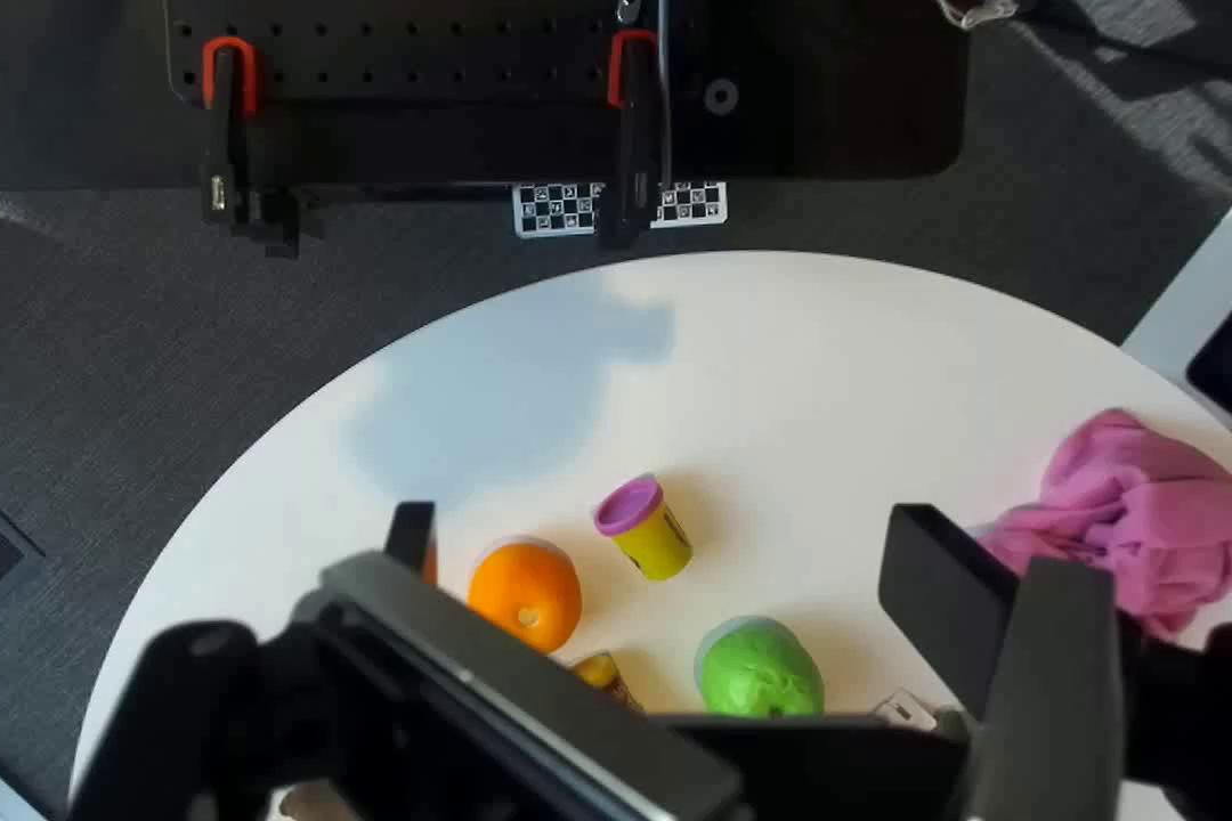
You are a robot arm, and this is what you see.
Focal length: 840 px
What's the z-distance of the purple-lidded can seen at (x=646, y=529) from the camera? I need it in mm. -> approximately 535 millimeters
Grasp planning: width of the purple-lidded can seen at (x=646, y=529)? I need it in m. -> approximately 0.041 meters
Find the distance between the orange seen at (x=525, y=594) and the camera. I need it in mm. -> approximately 538 millimeters
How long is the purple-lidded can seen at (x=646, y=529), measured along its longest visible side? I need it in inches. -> approximately 2.7 inches
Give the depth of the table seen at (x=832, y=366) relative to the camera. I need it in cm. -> approximately 55.5 centimeters
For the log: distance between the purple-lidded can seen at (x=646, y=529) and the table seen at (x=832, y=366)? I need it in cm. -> approximately 16.6 centimeters
